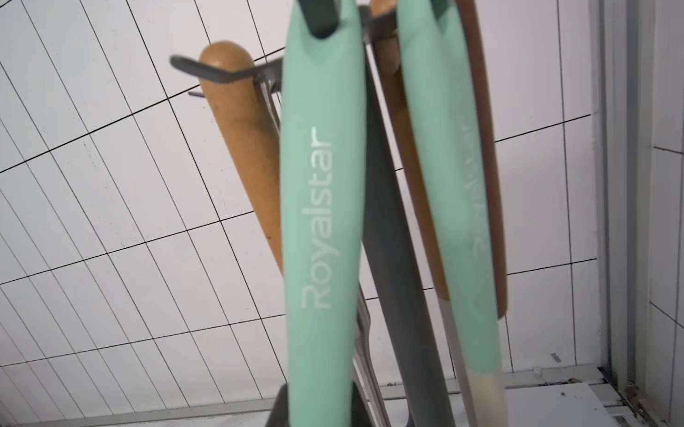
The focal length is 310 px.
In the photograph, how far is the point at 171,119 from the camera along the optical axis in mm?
383

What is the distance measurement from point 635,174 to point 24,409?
43.92 inches

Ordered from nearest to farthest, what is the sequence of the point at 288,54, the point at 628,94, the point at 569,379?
the point at 288,54
the point at 628,94
the point at 569,379

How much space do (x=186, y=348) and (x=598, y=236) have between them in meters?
0.603

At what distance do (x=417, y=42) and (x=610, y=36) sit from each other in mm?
334

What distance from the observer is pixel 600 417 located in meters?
0.360

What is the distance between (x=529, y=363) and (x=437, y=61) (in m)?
0.484

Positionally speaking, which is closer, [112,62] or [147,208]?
[112,62]

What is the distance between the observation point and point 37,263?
0.487 meters

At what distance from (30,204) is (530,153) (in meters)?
0.700

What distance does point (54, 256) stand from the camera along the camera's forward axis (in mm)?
479

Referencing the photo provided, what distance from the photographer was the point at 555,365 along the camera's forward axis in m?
0.439

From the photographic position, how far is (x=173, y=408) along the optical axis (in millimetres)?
560

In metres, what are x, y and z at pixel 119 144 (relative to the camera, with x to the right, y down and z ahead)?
(-0.303, -0.087, 0.402)

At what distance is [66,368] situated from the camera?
0.562m

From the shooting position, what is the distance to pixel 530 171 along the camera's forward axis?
0.363 metres

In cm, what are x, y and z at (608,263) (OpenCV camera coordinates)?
(29.8, 5.3, 37.6)

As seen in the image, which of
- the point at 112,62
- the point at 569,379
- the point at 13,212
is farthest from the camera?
the point at 13,212

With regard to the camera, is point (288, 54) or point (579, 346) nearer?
point (288, 54)

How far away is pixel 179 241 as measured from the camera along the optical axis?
443mm

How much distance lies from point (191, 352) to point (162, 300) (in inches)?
3.91

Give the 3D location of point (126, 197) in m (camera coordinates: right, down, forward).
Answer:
(-0.314, -0.022, 0.428)

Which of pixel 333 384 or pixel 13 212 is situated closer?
pixel 333 384
